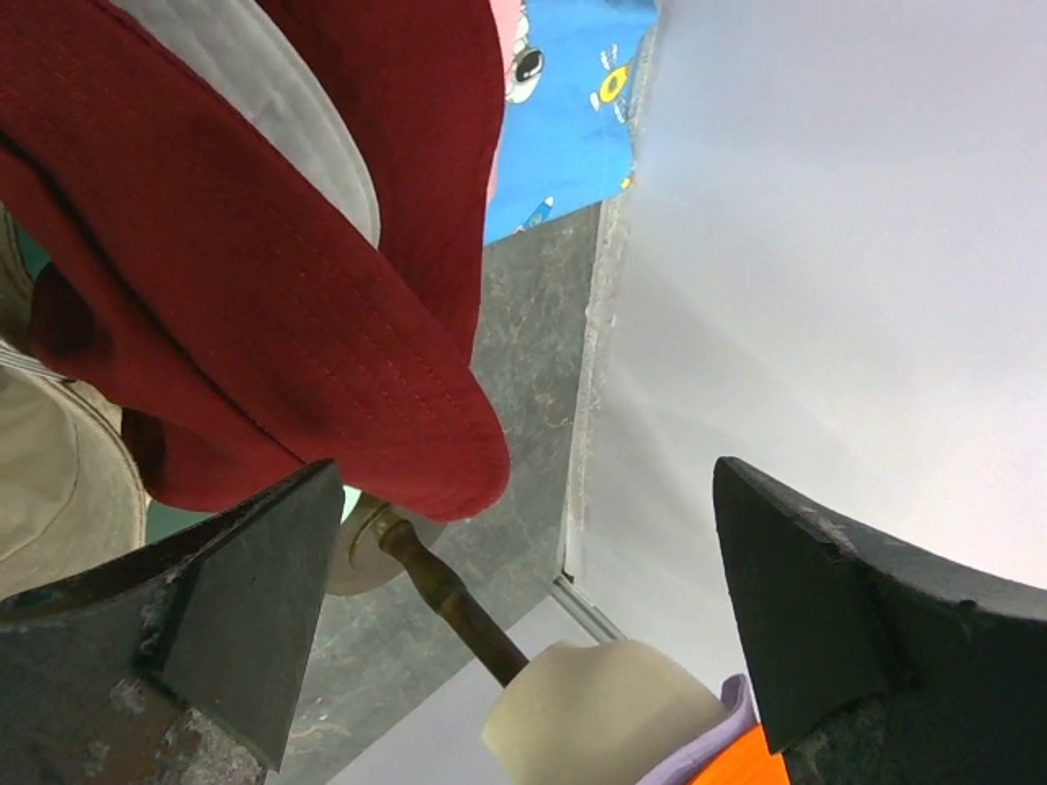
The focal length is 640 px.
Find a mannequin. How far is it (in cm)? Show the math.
Pixel: (591, 715)
Opposite edges: (491, 713), (727, 713)
Size in the image = 727 - 491 = 236 px
Real size ≈ 16.0 cm
Depth = focal length · real size / size in the image = 640 · 16.0 / 236 = 43.4 cm
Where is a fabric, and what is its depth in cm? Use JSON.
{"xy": [740, 720], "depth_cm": 36.7}
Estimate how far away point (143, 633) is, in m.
0.074
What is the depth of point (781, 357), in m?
0.506
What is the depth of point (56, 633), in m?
0.062
